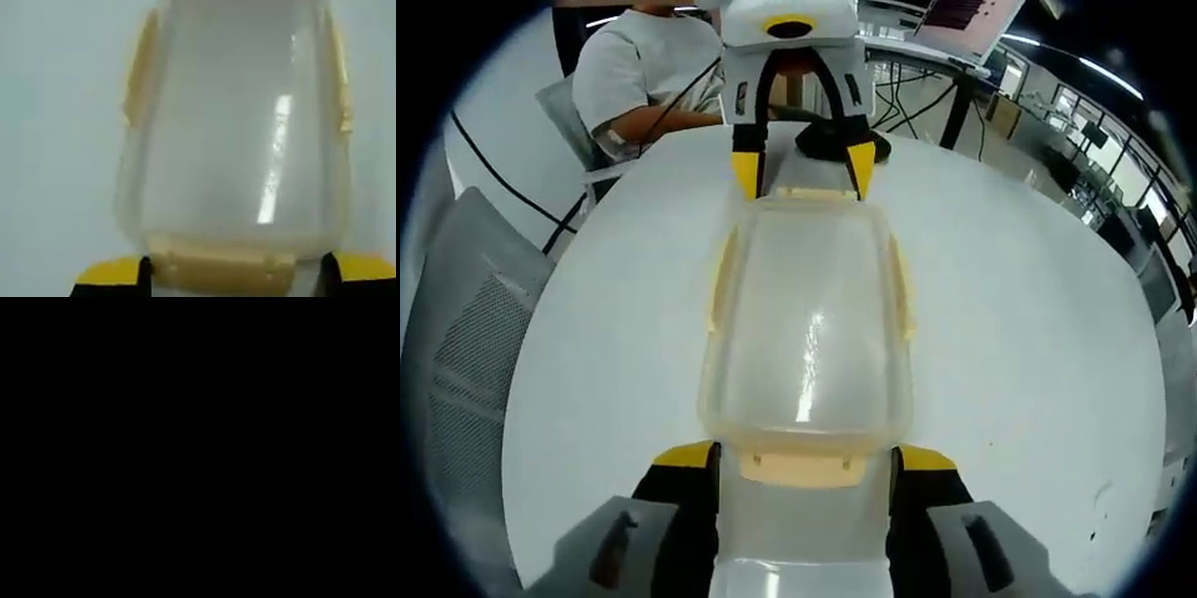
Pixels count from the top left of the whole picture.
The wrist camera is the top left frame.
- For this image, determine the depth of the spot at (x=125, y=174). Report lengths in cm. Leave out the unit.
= 15.5
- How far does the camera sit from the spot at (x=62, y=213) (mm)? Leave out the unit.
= 156
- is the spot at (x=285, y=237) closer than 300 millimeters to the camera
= yes
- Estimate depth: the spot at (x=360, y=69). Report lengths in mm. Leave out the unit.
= 145
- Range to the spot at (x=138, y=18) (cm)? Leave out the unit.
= 19.1
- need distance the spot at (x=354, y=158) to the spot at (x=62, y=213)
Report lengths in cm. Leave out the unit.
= 15.9
